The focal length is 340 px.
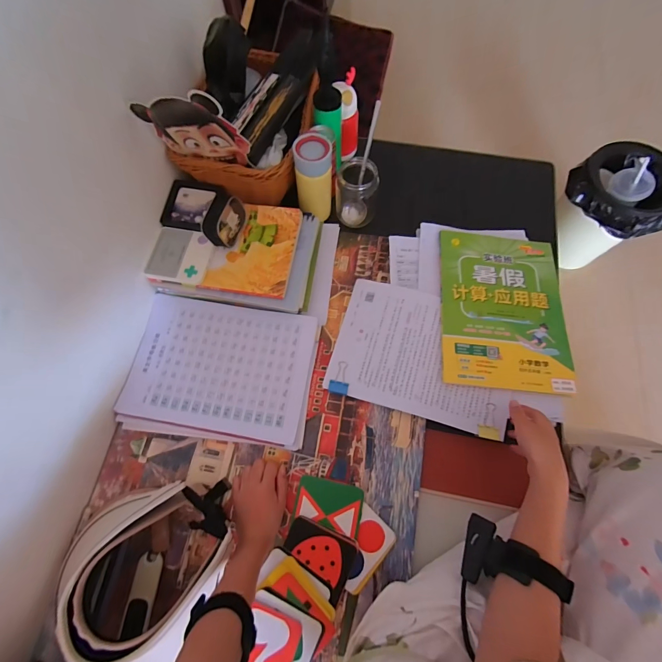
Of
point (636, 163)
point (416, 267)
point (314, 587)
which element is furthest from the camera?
point (636, 163)

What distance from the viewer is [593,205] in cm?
80.2

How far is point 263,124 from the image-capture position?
0.54 metres

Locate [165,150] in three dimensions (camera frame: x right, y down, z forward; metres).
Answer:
(-0.271, -0.296, 0.551)

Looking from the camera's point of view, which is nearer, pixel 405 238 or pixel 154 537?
pixel 154 537

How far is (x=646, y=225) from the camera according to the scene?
31.14 inches

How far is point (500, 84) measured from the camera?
130.3 centimetres

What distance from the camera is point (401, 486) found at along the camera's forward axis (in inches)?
20.13

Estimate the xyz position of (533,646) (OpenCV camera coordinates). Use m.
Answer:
(0.189, 0.295, 0.315)

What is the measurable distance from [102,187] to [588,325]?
122.0cm

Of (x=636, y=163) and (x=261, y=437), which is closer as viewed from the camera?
(x=261, y=437)

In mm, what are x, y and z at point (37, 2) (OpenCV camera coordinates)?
(-298, -334, 342)

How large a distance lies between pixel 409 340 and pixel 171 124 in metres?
0.49

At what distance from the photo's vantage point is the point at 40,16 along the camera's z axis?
348mm

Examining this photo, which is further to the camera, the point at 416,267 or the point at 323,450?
the point at 416,267

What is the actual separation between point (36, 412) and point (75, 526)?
0.19 metres

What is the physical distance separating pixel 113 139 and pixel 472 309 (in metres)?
0.59

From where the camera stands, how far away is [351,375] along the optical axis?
561 mm

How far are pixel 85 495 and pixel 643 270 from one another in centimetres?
142.1

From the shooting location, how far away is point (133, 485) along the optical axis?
51.8 centimetres

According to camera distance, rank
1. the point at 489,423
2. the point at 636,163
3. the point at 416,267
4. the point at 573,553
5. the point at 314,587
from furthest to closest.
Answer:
1. the point at 636,163
2. the point at 416,267
3. the point at 489,423
4. the point at 314,587
5. the point at 573,553

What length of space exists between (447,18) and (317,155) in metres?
1.33

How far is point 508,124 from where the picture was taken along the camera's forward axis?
1.28 meters
